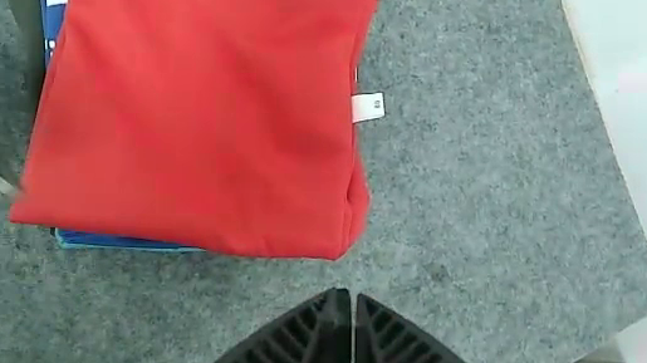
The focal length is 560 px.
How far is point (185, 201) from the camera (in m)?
0.253
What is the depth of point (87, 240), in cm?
25.8
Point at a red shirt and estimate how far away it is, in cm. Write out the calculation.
Pixel: (200, 77)
Endpoints: (46, 67), (355, 90)
Span in the image = √((355 − 46)² + (90 − 67)²) = 310 px
Actual span ≈ 13.9 cm
Distance from the camera = focal length × actual span / span in the image = 560 × 13.9 / 310 = 25.1 cm
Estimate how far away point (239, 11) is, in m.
0.265
